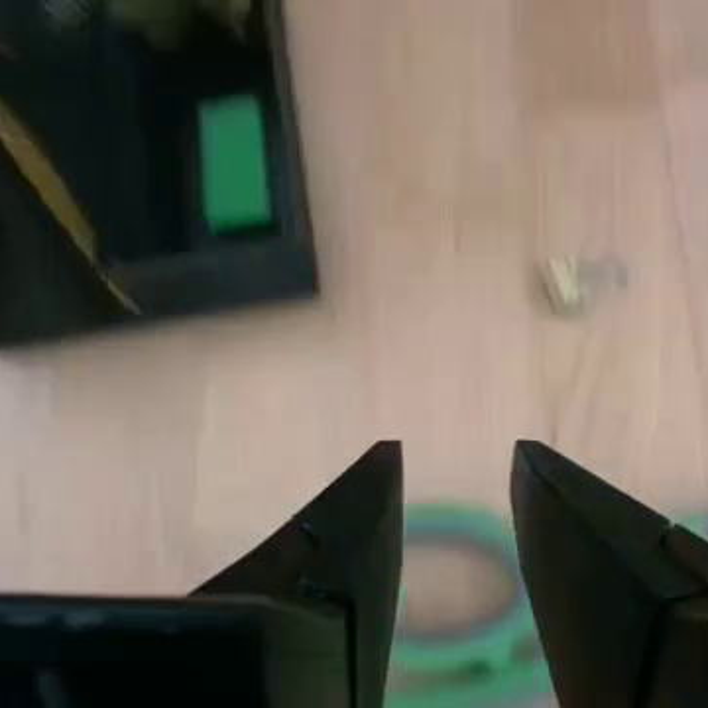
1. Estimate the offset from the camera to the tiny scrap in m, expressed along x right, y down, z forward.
(0.056, -0.024, 0.189)
